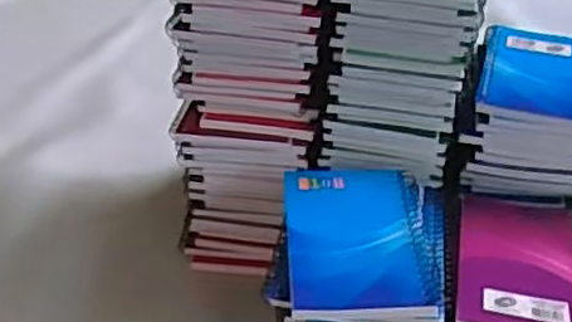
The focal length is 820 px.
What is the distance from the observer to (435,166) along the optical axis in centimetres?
57.3

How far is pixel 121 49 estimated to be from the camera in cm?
97.5

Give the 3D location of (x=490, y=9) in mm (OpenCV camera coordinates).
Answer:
(299, -222, 1179)

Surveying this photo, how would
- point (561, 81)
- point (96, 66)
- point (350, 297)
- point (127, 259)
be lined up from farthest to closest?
1. point (96, 66)
2. point (127, 259)
3. point (561, 81)
4. point (350, 297)

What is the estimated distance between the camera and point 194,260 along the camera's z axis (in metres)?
0.65

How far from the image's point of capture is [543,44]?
63.0 centimetres

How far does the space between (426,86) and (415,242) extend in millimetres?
118

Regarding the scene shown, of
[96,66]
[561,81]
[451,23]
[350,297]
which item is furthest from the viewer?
[96,66]

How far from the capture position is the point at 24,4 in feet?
3.32

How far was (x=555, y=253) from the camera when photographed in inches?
20.16

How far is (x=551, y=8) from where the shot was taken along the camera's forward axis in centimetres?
119.3

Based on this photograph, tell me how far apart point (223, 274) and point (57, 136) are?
26.9 cm

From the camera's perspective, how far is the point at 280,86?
572mm

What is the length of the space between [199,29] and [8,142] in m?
0.33

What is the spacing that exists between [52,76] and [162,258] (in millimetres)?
341

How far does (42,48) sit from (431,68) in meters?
0.55

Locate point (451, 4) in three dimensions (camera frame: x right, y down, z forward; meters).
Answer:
(0.106, -0.100, 0.517)

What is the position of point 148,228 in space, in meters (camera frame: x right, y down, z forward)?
(-0.109, 0.054, 0.684)

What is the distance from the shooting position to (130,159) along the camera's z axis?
30.91 inches

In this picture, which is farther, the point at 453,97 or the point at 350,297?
the point at 453,97

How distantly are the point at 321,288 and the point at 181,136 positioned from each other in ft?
0.62

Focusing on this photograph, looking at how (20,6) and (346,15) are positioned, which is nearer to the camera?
(346,15)

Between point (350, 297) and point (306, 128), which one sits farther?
point (306, 128)
